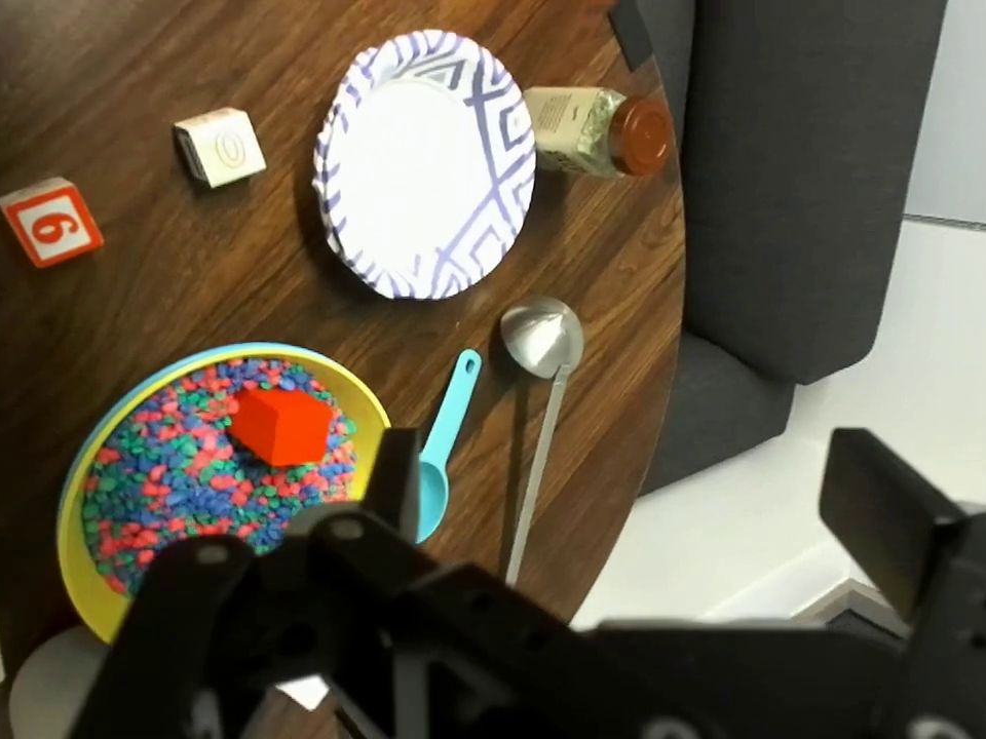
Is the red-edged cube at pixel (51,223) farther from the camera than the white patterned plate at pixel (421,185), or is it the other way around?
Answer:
The white patterned plate
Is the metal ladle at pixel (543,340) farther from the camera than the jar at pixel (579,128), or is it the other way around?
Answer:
The metal ladle
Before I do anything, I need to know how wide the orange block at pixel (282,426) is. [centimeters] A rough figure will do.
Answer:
4cm
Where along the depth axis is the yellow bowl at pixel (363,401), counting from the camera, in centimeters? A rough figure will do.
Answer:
42cm
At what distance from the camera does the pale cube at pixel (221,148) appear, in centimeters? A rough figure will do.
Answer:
37cm
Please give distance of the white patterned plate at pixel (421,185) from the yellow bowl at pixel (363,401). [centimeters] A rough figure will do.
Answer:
14cm
